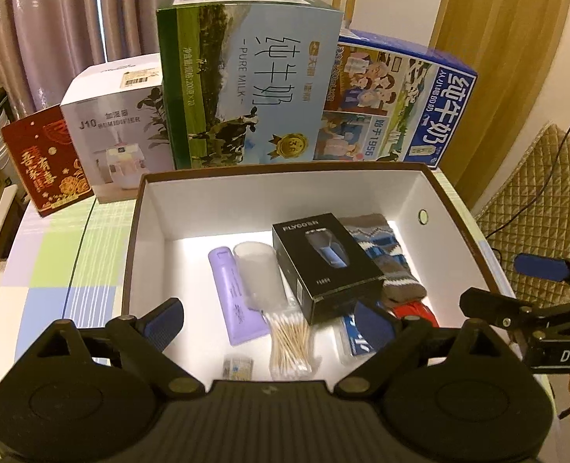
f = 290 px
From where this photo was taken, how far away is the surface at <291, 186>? ~12.9 in.
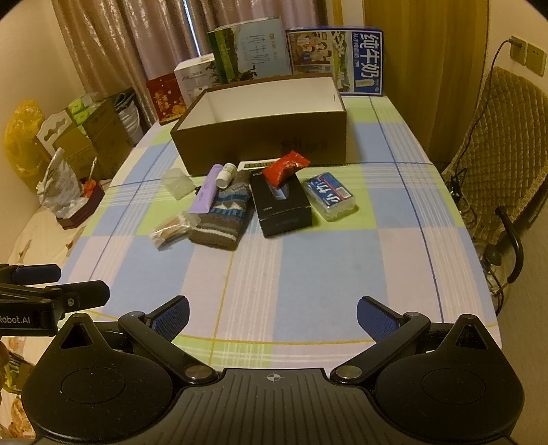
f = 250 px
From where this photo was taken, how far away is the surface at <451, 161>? ~34.1 in.
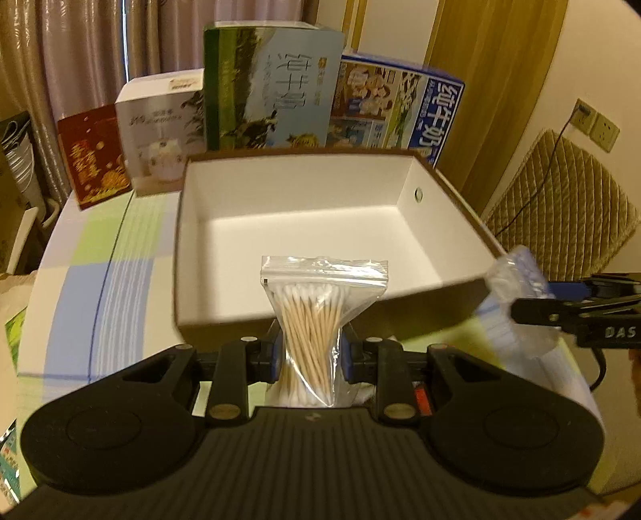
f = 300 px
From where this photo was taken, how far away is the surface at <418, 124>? ~21.1 in.
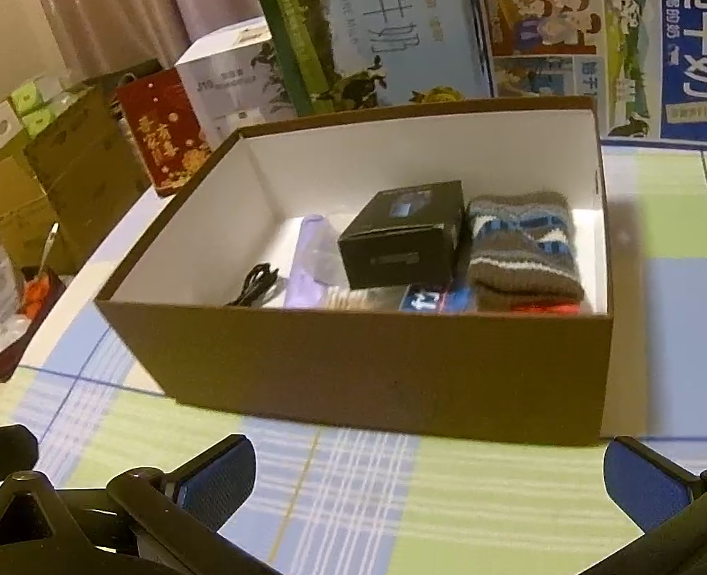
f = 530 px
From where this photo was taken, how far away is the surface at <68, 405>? ~18.5 in.
